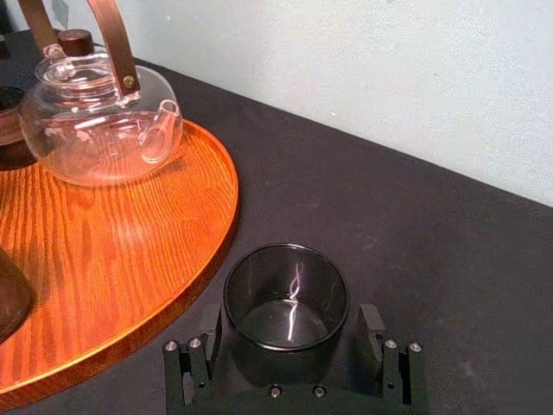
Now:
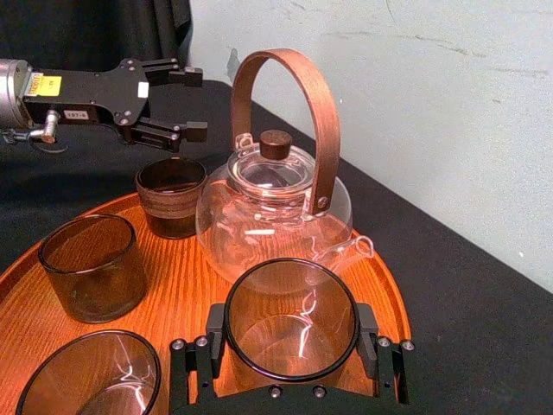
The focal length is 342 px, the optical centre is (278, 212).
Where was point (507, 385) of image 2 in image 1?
[317, 197]
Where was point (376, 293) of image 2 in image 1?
[215, 165]
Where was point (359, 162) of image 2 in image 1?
[199, 75]
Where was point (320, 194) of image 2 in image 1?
[124, 74]
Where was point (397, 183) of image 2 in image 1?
[233, 84]
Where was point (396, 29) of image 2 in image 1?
out of view
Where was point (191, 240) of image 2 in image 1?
[34, 167]
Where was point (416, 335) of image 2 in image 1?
[249, 185]
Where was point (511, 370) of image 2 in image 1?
[321, 188]
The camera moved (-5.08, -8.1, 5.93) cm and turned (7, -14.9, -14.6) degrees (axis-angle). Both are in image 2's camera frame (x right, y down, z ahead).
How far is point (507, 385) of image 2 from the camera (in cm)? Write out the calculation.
Match in image 1: (317, 197)
Lens distortion: small
Corrected for the turn = (317, 197) rotated by (-7, 14.9, 14.6) degrees = (409, 262)
Shift in y = 262 - 385 = -123 px
Pixels from centre = 262 - 212 = 50 px
Depth = (focal length * move down - pixels from centre * move ahead) / shift = (342 * (-8.1) - 50 * 5.93) / (-123) = (-2770.2 - 296.5) / (-123) = -3066.7 / (-123) = 24.9 cm
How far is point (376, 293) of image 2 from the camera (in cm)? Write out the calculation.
Match in image 1: (215, 165)
Lens distortion: small
Corrected for the turn = (215, 165) rotated by (-7, 14.9, 14.6) degrees = (312, 204)
Shift in y = 204 - 293 = -89 px
Pixels from centre = 204 - 212 = -8 px
Depth = (focal length * move down - pixels from centre * move ahead) / shift = (342 * (-8.1) - (-8) * 5.93) / (-89) = (-2770.2 - (-47.44)) / (-89) = -2722.76 / (-89) = 30.6 cm
